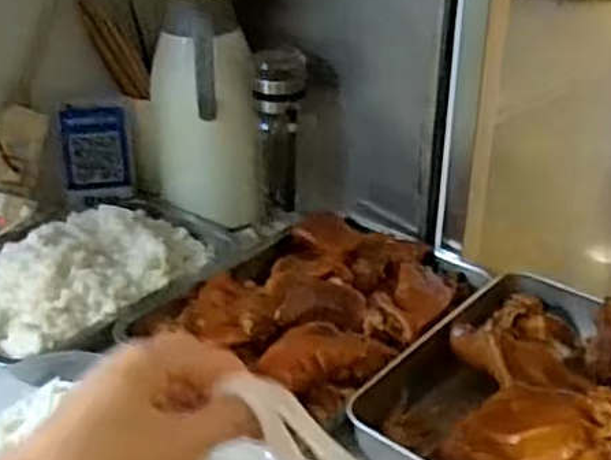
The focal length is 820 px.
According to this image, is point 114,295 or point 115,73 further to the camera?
point 115,73

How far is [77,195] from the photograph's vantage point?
3.559 ft

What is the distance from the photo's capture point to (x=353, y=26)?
3.118ft

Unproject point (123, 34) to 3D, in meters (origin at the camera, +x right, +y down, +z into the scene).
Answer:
(-0.226, -0.243, 1.040)

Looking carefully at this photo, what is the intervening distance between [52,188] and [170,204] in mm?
148

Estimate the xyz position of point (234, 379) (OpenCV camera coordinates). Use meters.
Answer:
(-0.032, 0.067, 0.369)

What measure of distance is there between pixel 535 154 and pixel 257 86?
0.615 meters

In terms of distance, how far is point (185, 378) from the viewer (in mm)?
357

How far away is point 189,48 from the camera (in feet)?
3.029

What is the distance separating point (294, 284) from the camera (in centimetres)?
78.8

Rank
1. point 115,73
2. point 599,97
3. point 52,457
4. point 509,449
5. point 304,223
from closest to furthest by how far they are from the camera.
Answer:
point 52,457, point 509,449, point 304,223, point 115,73, point 599,97

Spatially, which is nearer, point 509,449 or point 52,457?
point 52,457

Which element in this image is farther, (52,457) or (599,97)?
(599,97)

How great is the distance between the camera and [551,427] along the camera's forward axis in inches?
27.64

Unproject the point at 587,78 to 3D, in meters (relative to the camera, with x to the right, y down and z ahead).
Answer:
(0.454, -0.243, 1.325)

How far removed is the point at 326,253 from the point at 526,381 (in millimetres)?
246

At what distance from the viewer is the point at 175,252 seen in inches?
36.27

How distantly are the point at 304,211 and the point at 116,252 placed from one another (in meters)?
0.227

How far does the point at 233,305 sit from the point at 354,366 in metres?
0.139

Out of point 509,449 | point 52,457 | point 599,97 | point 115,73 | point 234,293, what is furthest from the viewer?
point 599,97

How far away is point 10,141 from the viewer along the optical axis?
37.61 inches

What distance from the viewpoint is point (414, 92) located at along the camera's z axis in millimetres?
922

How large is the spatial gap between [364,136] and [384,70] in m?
0.088
